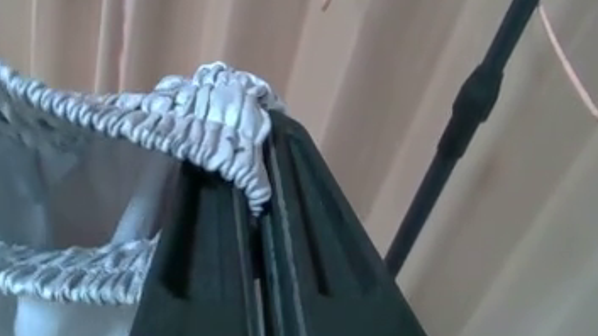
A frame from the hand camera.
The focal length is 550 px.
Report the depth value at the surface at (405,190).
83.7 cm

Give the range difference of the surface at (449,326) relative to the surface at (287,26).
13.9 cm

Find the depth of the surface at (349,128).
82.5 cm

Which one is closer up, the surface at (454,0) or the surface at (473,311)?
the surface at (454,0)

If I'm looking through this camera, how far away is the surface at (463,267)?
85.2 cm

How far is the surface at (349,128) away from the surface at (473,311)?
33.2 cm

